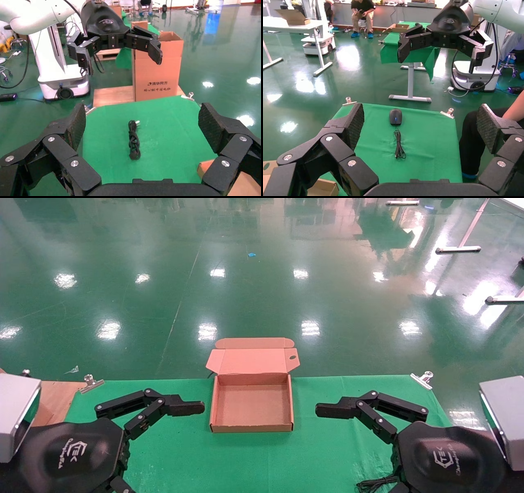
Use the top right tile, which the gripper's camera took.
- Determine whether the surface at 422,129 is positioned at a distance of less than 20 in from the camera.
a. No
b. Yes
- a
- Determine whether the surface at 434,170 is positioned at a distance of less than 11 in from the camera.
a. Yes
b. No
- b
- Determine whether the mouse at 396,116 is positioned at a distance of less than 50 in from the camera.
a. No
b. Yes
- b
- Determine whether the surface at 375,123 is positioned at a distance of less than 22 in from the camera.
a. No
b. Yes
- a
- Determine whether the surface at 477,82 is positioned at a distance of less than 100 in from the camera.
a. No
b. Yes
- b
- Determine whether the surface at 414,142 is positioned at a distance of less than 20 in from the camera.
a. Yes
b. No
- b
